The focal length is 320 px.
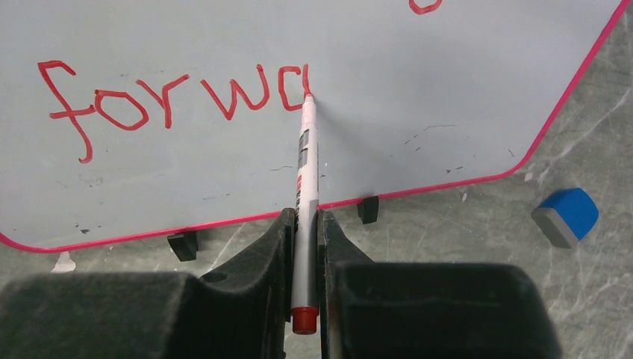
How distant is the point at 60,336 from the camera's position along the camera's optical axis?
3.1 cm

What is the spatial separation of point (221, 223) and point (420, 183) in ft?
0.553

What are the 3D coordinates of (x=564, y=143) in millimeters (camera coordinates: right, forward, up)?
(257, 340, 37)

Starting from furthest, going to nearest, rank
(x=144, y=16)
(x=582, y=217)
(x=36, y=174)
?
(x=582, y=217), (x=36, y=174), (x=144, y=16)

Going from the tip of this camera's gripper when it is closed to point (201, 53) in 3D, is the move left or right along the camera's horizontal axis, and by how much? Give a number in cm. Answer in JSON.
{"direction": "left", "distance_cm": 5.5}

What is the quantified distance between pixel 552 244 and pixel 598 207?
0.230 ft

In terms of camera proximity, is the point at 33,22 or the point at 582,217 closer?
the point at 33,22

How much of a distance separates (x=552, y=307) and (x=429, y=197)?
0.168 metres

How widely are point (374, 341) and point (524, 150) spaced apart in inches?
11.66

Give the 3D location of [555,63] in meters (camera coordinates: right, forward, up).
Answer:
(0.152, 0.209, 0.075)

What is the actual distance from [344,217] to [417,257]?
3.15 inches

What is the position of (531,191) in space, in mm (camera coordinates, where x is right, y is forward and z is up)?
(214, 329, -13)

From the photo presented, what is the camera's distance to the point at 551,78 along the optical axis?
0.219 meters

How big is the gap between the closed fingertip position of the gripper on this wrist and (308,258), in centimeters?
3.3

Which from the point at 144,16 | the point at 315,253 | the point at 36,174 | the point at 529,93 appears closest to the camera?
the point at 315,253

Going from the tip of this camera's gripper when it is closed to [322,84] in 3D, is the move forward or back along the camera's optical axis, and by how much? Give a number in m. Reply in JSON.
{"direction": "forward", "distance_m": 0.038}

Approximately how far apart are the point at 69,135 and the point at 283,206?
145 mm

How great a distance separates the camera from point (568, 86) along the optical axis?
22.5 cm

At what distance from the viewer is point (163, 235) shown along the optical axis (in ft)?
0.920

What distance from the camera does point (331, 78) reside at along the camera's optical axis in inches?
7.32

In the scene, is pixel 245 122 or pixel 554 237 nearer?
pixel 245 122

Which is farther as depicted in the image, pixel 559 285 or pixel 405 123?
pixel 559 285

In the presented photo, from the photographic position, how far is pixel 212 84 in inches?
6.89

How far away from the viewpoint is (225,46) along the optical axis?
0.528ft

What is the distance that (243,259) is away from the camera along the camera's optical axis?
0.299 feet

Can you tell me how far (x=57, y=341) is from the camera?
1.21 inches

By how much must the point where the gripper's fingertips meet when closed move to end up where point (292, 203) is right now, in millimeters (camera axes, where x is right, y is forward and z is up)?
(-19, 111, -1)
